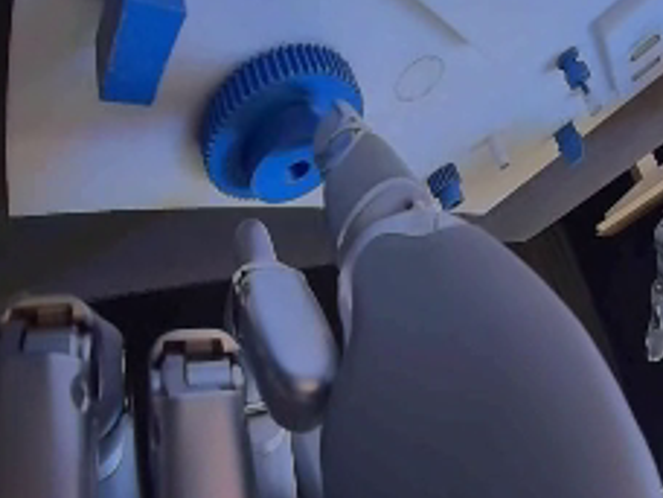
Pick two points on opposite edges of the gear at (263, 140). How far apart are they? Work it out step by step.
True size ≈ 5.4 cm
Edge pixels: (231, 197), (320, 44)
Size in pixels = √((320 − 231)² + (197 − 44)²) = 177 px
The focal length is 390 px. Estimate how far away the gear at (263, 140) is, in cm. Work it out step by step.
Distance = focal length × true size / size in pixels = 390 × 5.4 / 177 = 11.9 cm
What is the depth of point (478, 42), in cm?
13.8
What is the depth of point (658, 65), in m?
0.231
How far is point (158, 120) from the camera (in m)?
0.112
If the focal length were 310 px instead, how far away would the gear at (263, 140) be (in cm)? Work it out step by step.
Distance = focal length × true size / size in pixels = 310 × 5.4 / 177 = 9.5 cm
